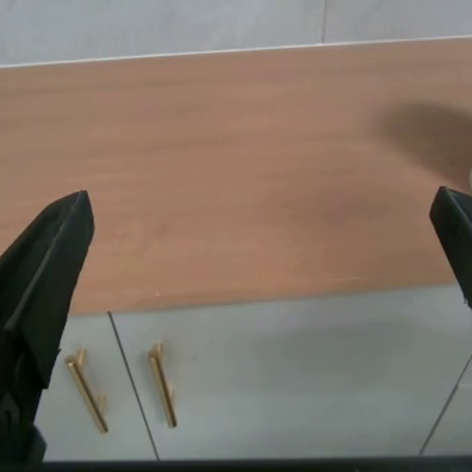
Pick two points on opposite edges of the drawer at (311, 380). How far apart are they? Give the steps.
Physical size: about 40.8 cm
Edges: (138, 395), (462, 368)
Size in the image = sqrt((462 - 138)^2 + (395 - 368)^2) = 325 px
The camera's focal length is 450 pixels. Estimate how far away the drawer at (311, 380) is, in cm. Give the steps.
Depth = focal length * physical size / size in the image = 450 * 40.8 / 325 = 56.5 cm
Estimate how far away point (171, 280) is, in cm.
41.1
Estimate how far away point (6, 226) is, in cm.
47.6
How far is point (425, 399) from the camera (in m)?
0.631
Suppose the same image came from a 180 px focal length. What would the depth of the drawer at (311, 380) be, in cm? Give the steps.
Depth = focal length * physical size / size in the image = 180 * 40.8 / 325 = 22.6 cm
